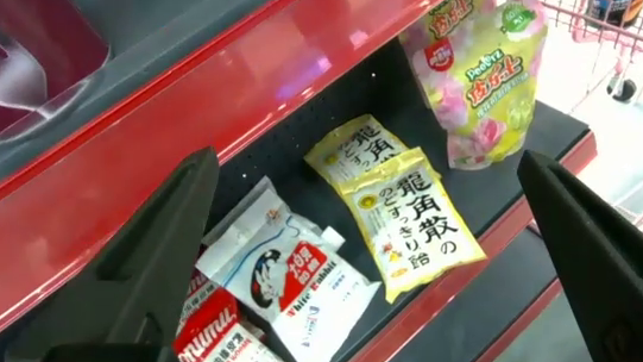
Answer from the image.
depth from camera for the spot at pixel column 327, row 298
0.487m

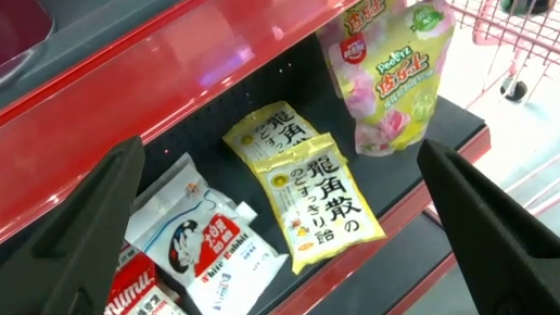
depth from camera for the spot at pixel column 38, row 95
0.127m

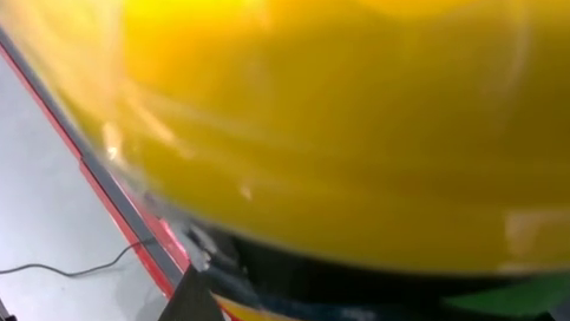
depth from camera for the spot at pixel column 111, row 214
1.258m

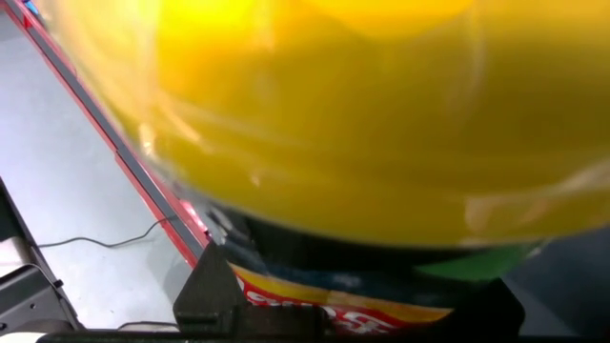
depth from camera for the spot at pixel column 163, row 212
1.150m

